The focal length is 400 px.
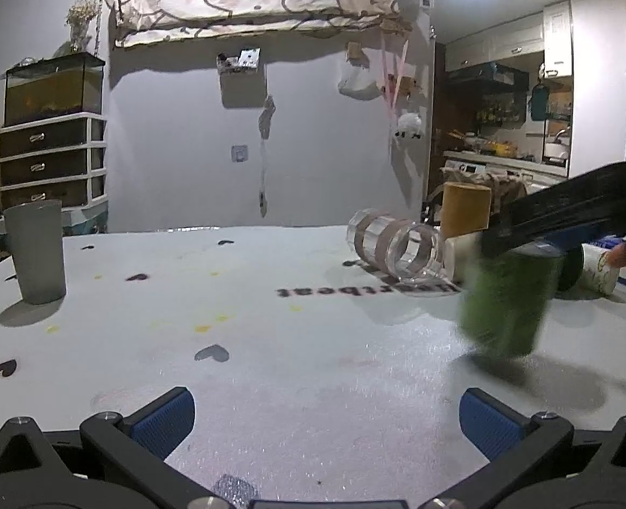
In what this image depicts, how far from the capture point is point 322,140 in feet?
4.301

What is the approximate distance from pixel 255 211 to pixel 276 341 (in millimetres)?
1049

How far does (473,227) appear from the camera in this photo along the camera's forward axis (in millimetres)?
515

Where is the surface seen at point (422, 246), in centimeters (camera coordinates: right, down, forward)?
(13.2, -1.0, 47.7)

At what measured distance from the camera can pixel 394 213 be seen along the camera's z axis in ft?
4.608

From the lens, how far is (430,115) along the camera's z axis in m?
1.357

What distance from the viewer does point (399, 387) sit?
267 mm

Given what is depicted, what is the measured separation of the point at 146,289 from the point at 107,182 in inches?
38.85

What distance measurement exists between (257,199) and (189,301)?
955mm

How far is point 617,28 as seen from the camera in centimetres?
129.6

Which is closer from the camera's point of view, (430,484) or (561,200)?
(430,484)

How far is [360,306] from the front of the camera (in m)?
0.408

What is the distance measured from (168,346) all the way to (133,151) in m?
1.112

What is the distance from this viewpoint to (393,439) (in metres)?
0.215

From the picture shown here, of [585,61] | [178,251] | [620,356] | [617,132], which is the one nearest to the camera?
[620,356]

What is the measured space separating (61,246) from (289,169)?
3.218 feet

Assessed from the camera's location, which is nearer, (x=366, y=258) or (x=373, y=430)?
(x=373, y=430)

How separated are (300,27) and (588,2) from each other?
163.7 cm

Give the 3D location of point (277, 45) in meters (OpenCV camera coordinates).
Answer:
(-0.120, -0.693, 1.197)

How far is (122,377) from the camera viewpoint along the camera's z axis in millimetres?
265

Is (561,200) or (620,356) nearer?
(561,200)

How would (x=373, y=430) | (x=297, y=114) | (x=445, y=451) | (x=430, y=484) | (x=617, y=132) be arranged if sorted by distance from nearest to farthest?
(x=430, y=484)
(x=445, y=451)
(x=373, y=430)
(x=297, y=114)
(x=617, y=132)

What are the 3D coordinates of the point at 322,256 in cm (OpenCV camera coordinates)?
(1.4, 0.3, 57.6)
